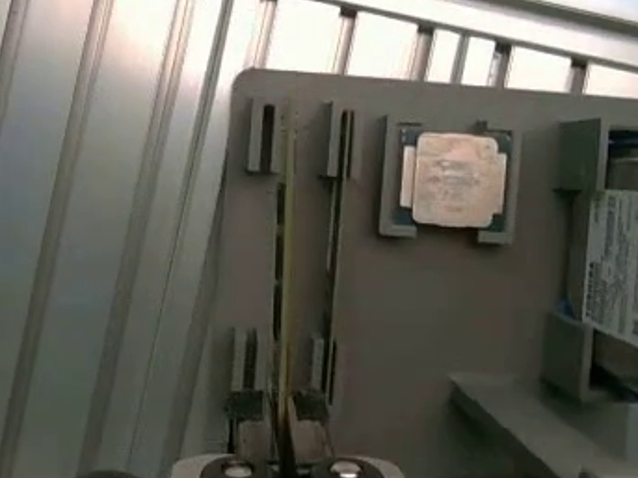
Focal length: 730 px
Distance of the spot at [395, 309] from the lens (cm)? 36.3 cm
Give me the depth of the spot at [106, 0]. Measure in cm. 34.6 cm
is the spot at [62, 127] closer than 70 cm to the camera yep
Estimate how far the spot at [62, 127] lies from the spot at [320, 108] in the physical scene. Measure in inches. 5.0 in
